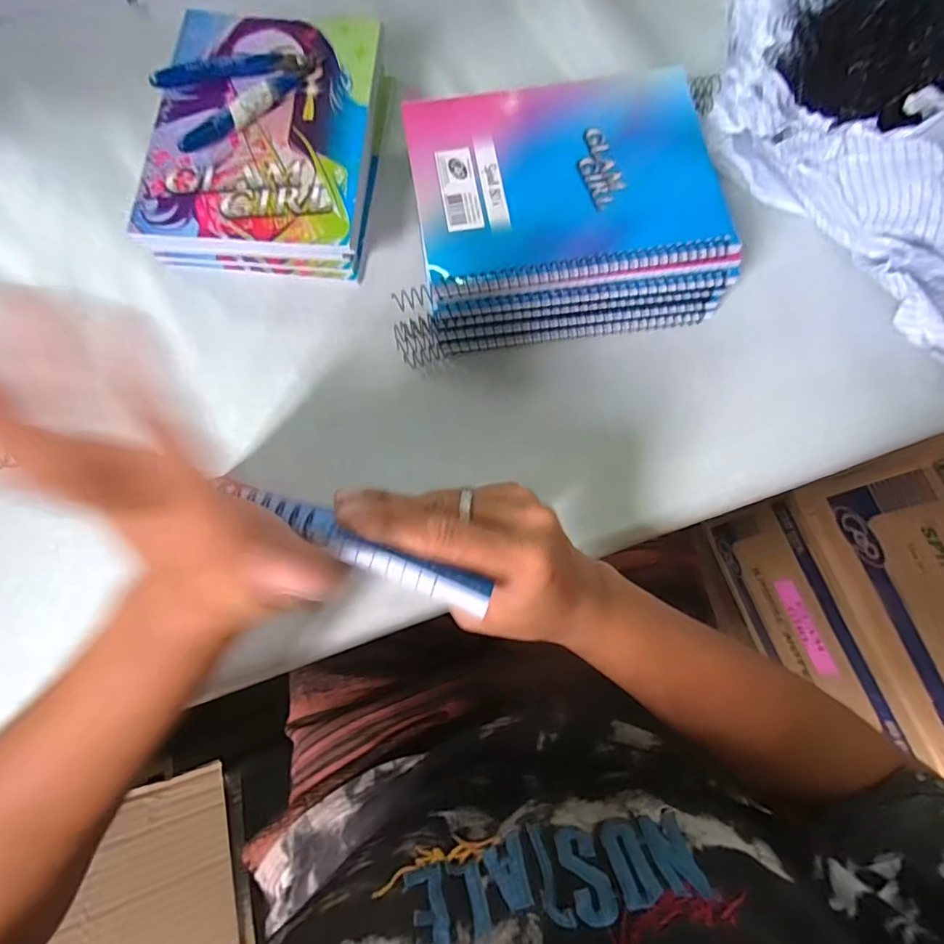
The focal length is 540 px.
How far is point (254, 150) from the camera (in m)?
0.37
